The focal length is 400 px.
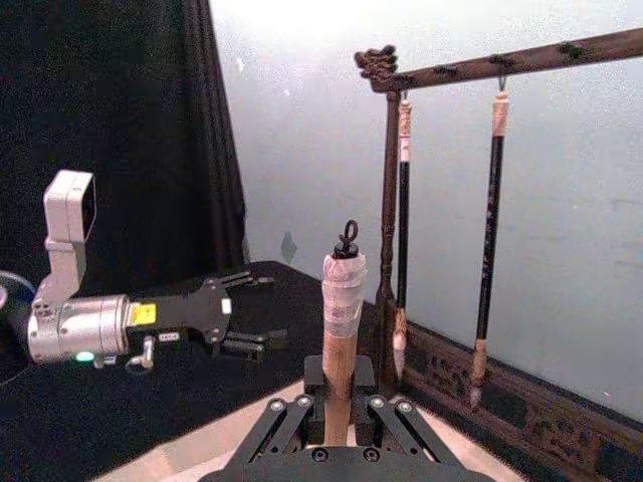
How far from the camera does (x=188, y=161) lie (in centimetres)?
97.1

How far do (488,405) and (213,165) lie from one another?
821 mm

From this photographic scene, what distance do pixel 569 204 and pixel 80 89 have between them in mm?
911

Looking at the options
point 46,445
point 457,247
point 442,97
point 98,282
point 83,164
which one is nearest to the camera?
point 46,445

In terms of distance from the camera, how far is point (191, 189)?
3.243 feet

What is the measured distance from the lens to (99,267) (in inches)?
35.59

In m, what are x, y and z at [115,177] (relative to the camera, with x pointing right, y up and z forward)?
(-0.461, 0.145, 0.888)

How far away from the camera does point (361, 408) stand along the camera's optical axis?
0.440ft

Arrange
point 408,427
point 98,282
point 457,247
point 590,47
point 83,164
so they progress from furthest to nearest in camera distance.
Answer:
point 98,282 → point 83,164 → point 457,247 → point 590,47 → point 408,427

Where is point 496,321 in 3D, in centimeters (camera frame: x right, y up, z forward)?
(22.8, -10.3, 50.5)

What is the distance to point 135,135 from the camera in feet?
2.942

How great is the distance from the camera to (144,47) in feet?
2.873

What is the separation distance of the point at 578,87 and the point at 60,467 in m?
0.621

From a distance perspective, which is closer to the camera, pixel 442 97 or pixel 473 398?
pixel 473 398

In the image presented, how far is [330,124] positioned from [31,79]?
23.86 inches

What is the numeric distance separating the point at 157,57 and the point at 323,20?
1.493 feet

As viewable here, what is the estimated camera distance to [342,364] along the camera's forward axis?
14.1cm

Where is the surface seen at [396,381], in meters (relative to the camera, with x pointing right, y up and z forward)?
(0.082, -0.148, 0.417)

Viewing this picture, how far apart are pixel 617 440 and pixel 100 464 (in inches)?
17.06

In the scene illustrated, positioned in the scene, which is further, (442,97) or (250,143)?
(250,143)

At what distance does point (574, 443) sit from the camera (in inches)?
10.82

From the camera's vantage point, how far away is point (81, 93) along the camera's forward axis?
2.710 feet

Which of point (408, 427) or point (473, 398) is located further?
point (473, 398)
